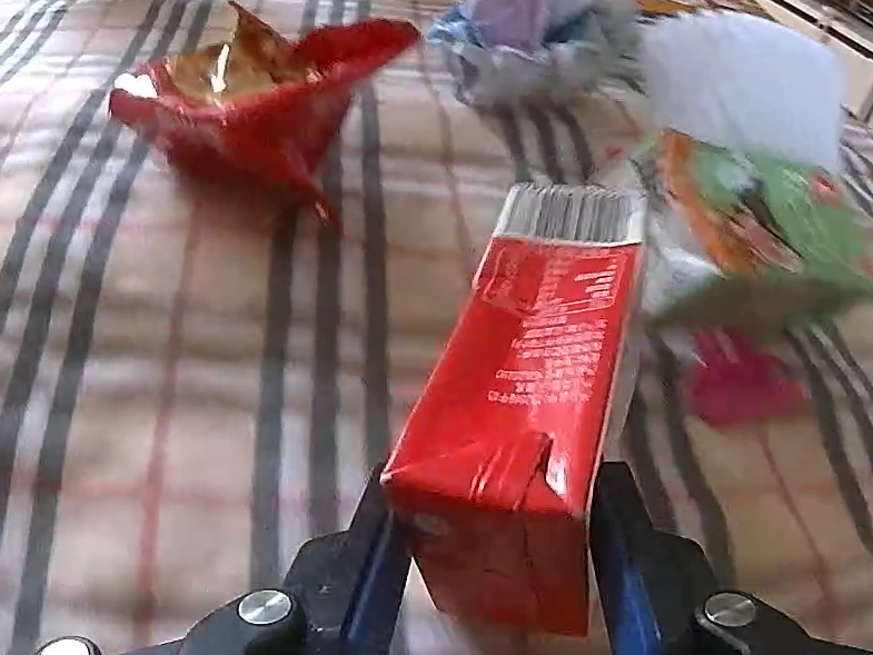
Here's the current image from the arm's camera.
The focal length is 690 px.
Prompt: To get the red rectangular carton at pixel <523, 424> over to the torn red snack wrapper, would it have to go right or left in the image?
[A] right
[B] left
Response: [B] left

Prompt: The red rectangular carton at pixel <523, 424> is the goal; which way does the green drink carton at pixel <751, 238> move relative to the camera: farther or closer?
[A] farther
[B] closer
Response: [B] closer

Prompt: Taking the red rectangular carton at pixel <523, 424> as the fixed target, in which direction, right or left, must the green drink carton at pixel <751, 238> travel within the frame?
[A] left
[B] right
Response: [A] left

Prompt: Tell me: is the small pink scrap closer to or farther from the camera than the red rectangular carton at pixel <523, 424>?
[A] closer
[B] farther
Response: [B] farther

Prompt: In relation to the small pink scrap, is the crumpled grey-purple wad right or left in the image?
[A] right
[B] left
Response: [B] left

